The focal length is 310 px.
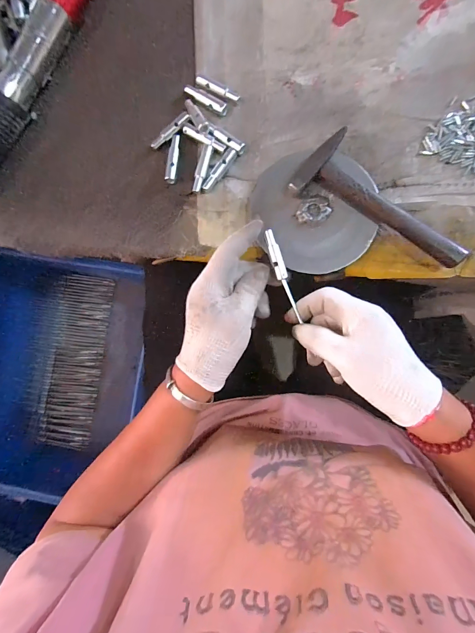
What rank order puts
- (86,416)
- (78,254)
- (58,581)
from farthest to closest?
(86,416), (78,254), (58,581)

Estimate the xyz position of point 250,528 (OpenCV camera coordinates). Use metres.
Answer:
(0.009, 0.145, 0.210)

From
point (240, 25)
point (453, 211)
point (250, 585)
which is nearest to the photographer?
point (250, 585)

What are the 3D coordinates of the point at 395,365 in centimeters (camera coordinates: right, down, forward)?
(12.4, 3.8, 24.0)

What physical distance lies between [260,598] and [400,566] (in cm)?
8.9

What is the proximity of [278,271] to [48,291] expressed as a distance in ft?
1.61

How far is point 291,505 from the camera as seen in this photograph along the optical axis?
0.742 feet

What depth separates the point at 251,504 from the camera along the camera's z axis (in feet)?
0.75

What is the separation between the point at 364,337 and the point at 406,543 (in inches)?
5.58

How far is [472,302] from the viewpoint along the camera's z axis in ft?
1.72

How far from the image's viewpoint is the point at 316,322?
0.999 feet

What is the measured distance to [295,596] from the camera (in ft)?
0.59

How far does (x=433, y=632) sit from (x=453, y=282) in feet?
1.71

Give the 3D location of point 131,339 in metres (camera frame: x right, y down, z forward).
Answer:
(-0.227, 0.050, 0.657)

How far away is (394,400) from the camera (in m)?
0.24

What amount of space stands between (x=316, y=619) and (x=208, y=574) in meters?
0.07

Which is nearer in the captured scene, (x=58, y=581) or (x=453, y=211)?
(x=58, y=581)

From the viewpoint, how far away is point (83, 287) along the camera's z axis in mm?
602

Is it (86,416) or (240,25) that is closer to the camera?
(240,25)

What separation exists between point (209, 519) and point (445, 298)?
0.55 metres

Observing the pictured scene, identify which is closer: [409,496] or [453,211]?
[409,496]

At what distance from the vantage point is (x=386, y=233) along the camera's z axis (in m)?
0.30

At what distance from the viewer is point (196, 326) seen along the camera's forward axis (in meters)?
0.28
